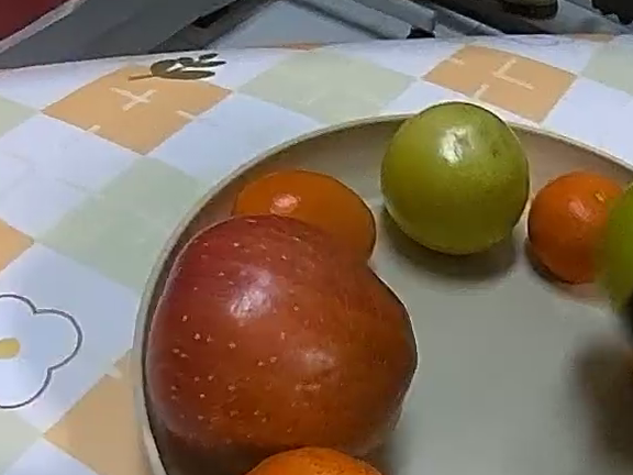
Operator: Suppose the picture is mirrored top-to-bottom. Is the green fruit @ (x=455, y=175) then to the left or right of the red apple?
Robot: right
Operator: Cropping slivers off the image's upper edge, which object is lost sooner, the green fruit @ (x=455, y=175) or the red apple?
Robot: the green fruit
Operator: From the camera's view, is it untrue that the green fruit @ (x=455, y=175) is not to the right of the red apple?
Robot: yes
